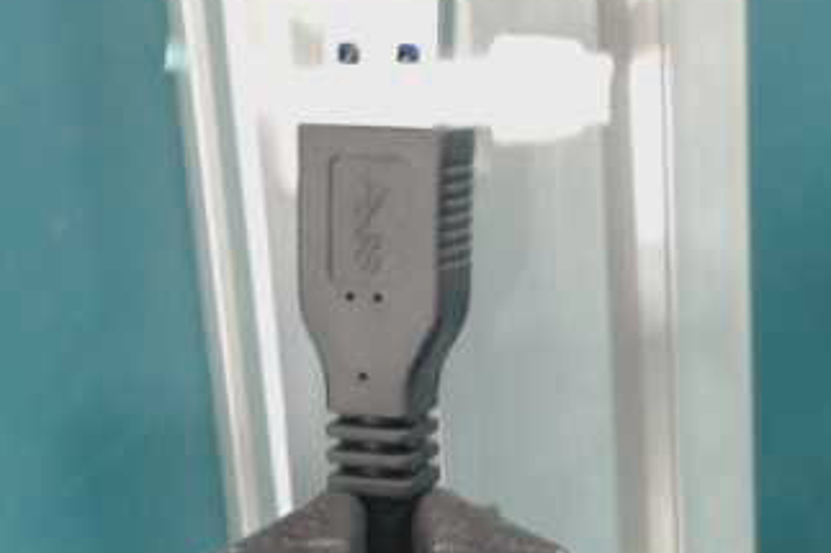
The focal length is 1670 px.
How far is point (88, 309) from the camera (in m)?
0.200
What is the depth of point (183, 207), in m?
0.201
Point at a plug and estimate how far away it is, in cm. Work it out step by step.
Location: (382, 191)
Edge pixels: (385, 127), (385, 497)
Size in the image = 497 − 127 = 370 px
Physical size ≈ 3.0 cm
Distance from the camera = focal length × physical size / size in the image = 1670 × 3.0 / 370 = 13.5 cm
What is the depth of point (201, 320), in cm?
20.4
